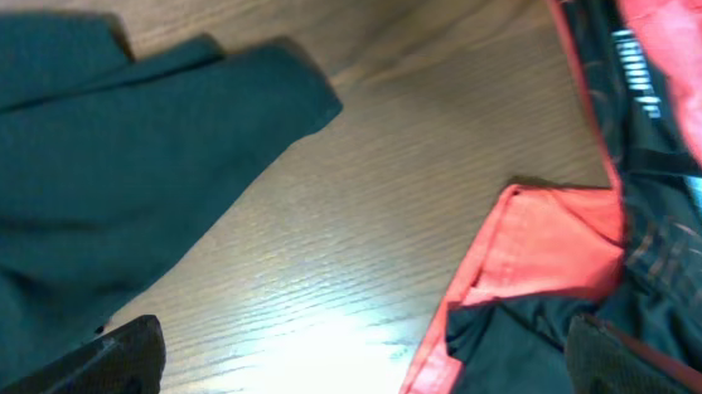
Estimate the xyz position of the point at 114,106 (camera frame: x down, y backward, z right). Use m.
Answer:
(-0.064, -0.292, -0.168)

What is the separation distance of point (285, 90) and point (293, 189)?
0.069m

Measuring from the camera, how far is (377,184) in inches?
11.02

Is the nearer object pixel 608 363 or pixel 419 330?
pixel 608 363

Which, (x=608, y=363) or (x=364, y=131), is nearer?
(x=608, y=363)

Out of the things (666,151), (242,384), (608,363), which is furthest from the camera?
(242,384)

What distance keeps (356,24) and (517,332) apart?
9.23 inches

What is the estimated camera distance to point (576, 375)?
0.294ft

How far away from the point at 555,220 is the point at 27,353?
38.1 cm

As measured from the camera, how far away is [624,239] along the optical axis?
264mm

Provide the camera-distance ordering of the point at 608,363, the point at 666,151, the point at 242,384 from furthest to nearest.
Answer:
the point at 242,384
the point at 666,151
the point at 608,363

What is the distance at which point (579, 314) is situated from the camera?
0.259 m

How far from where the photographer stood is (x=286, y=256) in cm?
28.4

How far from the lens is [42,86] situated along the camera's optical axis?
11.67 inches

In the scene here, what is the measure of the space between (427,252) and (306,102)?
0.433 ft

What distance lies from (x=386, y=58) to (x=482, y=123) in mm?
79

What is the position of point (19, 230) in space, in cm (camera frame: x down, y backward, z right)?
(2.4, -29.7, -23.8)

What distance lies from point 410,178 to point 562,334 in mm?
142

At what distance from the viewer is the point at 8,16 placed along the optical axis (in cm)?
29.8

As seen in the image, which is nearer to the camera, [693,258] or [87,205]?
[693,258]

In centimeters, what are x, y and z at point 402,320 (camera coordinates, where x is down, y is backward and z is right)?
(8.4, -27.8, 3.5)

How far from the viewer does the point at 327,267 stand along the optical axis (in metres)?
0.282

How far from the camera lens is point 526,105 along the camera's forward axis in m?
0.273
